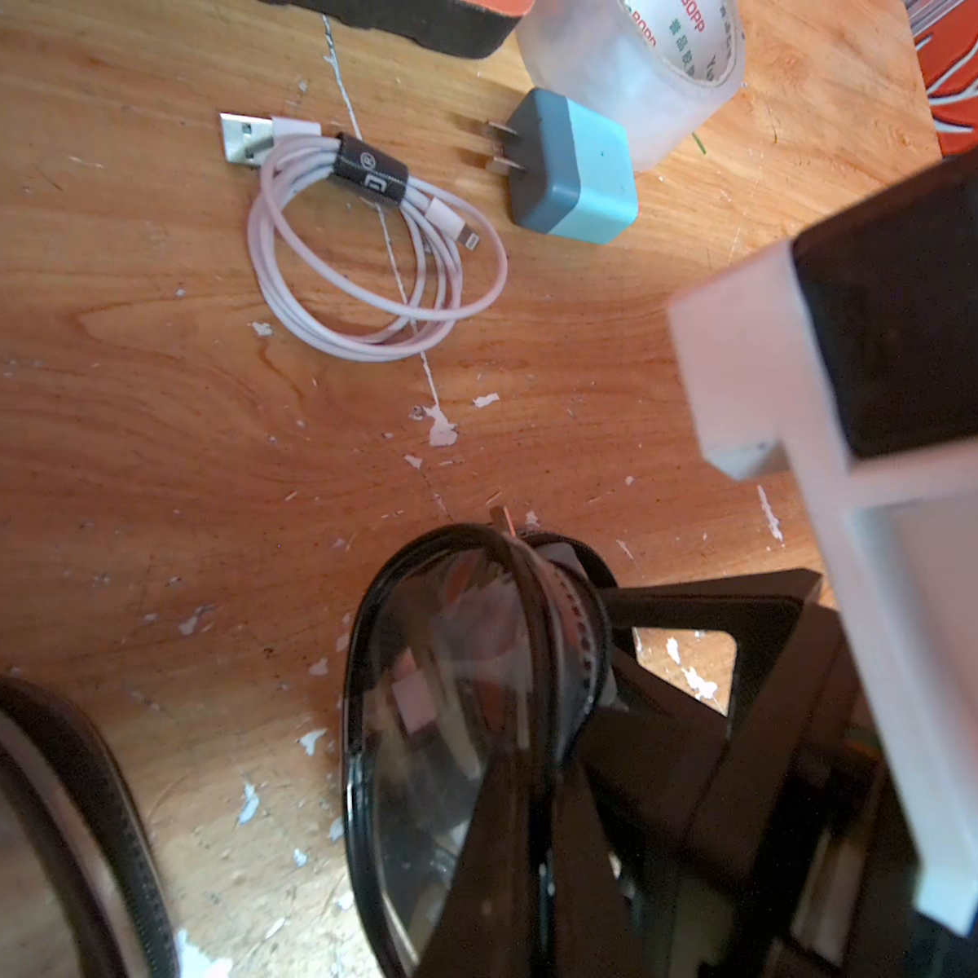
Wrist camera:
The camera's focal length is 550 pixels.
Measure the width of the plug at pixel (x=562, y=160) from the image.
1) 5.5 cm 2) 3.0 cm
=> 1
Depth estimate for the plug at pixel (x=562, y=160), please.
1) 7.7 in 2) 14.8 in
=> 1
